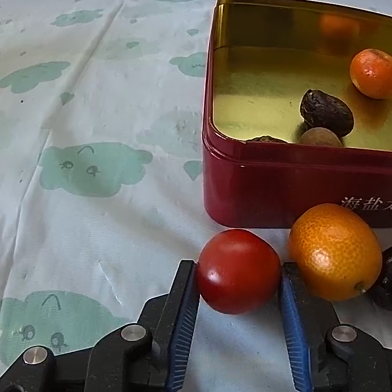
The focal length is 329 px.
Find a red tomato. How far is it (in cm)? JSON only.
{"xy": [236, 271], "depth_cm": 10.7}
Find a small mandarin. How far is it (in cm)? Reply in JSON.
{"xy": [377, 73], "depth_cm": 21.0}
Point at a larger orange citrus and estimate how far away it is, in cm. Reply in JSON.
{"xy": [335, 251], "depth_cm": 11.5}
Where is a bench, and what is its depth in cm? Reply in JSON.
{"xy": [21, 197], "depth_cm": 15.0}
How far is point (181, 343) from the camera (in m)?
0.083
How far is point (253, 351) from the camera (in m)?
0.115
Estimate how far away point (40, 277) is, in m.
0.125
